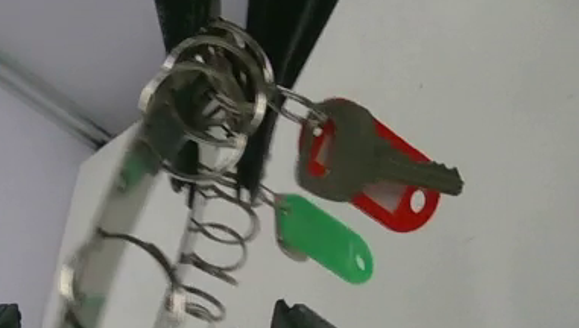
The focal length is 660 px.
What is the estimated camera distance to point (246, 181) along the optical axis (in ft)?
0.645

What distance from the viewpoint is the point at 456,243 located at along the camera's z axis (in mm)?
457

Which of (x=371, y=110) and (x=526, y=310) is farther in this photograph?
(x=371, y=110)

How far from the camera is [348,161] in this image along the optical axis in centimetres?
17.9

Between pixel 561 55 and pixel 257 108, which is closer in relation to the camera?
pixel 257 108

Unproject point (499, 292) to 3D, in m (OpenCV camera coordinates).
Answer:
(0.123, 0.078, 0.417)

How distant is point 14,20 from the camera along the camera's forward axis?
0.764 metres

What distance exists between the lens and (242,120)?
0.574 ft

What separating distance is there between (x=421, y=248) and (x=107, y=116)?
1.770ft

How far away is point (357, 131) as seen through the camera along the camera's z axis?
0.178 meters

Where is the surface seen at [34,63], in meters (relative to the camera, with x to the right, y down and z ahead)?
(-0.321, -0.130, 0.808)

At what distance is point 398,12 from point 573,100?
0.218 metres

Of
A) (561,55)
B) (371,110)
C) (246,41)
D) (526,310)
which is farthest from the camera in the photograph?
(371,110)

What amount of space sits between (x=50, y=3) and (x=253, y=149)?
0.648 m

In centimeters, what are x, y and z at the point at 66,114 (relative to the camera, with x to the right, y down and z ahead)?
(-29.9, -6.8, 86.1)

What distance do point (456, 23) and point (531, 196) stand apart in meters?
0.197

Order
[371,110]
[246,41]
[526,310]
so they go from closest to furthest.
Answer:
1. [246,41]
2. [526,310]
3. [371,110]

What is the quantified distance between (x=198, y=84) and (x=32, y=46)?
69.9cm

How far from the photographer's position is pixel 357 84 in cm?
62.4

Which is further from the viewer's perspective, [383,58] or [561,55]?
[383,58]

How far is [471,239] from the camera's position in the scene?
0.451m

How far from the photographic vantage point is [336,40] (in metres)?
0.686
